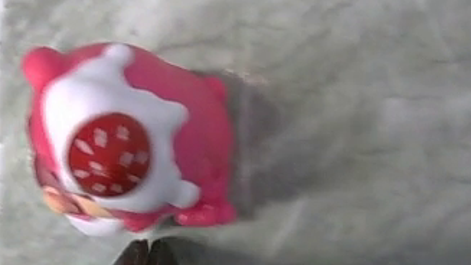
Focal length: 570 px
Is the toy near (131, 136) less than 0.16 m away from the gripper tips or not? Yes.
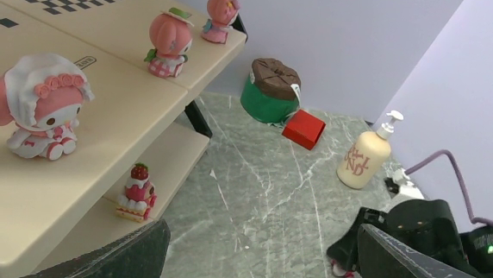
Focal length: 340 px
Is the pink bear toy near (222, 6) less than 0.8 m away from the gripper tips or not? Yes.
